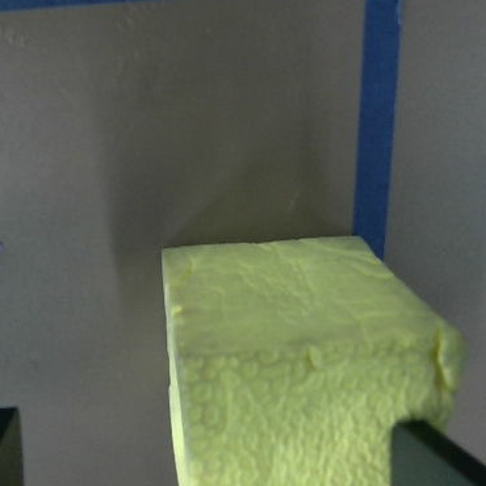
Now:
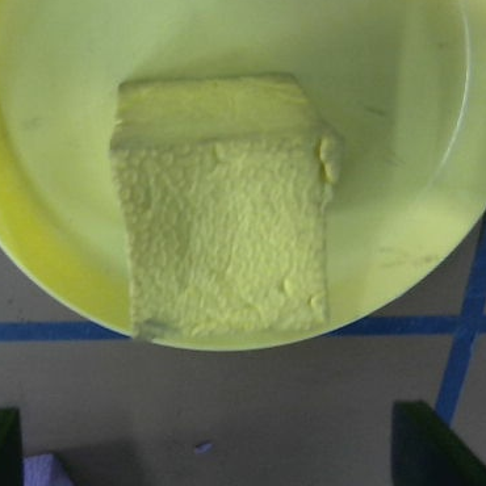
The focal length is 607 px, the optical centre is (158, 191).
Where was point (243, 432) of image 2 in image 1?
[47, 219]
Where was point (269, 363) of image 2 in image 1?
[59, 66]
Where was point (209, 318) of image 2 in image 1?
out of view
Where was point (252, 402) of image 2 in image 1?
[49, 154]
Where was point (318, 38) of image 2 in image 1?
out of view
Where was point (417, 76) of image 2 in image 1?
out of view
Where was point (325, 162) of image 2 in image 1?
moved
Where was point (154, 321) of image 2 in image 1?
out of view
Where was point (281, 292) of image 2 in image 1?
out of view
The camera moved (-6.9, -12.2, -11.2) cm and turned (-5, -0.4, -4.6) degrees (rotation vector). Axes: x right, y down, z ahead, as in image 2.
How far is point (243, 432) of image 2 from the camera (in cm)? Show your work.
Match in image 1: (47, 219)
Lens distortion: small
Without the rotation = (47, 219) rotated by (5, 0.4, 4.6) degrees = (52, 157)
Shift in y = 157 − 432 = -275 px
Pixels from centre = 157 − 191 = -34 px
Depth = (focal length × move down − pixels from centre × move ahead) / shift = (607 × (-12.2) − (-34) × (-11.2)) / (-275) = (-7405.4 − 380.8) / (-275) = -7786.2 / (-275) = 28.3 cm
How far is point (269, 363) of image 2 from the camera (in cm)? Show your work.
Match in image 1: (59, 66)
Lens distortion: small
Without the rotation = (59, 66) rotated by (5, 0.4, 4.6) degrees = (74, 2)
Shift in y = 2 − 363 = -361 px
Pixels from centre = 2 − 191 = -189 px
Depth = (focal length × move down − pixels from centre × move ahead) / shift = (607 × (-12.2) − (-189) × (-11.2)) / (-361) = (-7405.4 − 2116.8) / (-361) = -9522.2 / (-361) = 26.4 cm
